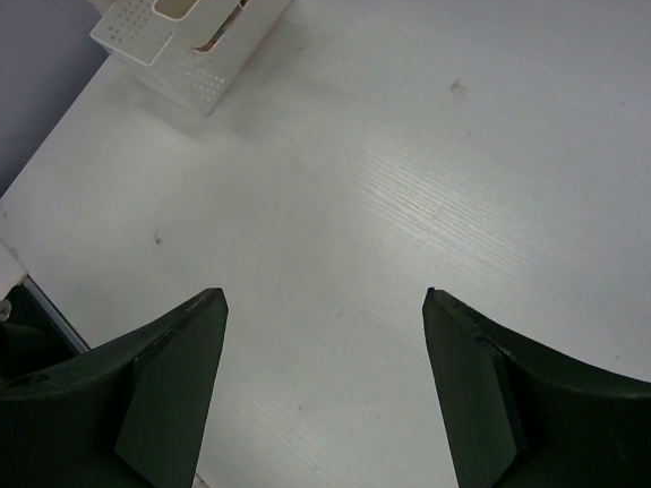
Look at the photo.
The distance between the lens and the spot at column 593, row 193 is 0.361 m.
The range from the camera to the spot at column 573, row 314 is 0.341 m.
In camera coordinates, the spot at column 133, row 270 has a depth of 0.499 m.
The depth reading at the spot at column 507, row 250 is 0.371 m.
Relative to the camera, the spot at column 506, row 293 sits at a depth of 0.361 m.
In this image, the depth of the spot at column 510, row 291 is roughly 0.361 m.
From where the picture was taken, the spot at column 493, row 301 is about 0.363 m away.
